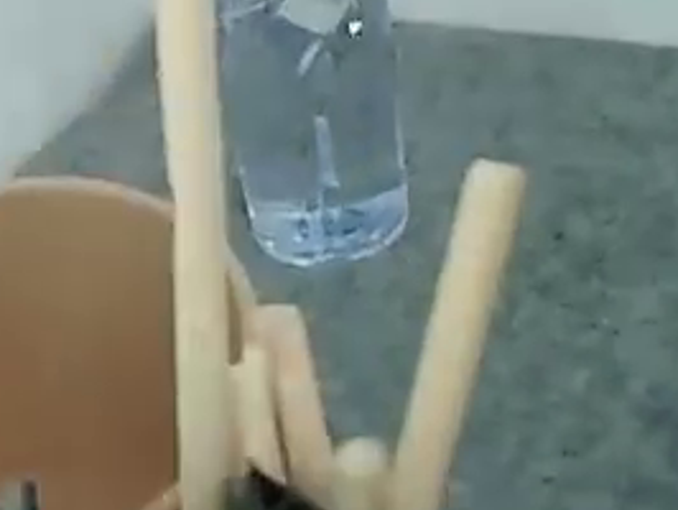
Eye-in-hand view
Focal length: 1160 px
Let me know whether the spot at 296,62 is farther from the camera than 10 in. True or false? True
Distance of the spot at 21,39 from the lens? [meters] Somewhere near 0.552 m.
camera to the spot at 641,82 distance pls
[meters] About 0.495 m from the camera.
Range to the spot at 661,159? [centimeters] Roughly 46.2 cm.
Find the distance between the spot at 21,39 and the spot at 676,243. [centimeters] It's about 31.2 cm.
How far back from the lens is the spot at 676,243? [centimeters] Roughly 43.1 cm.
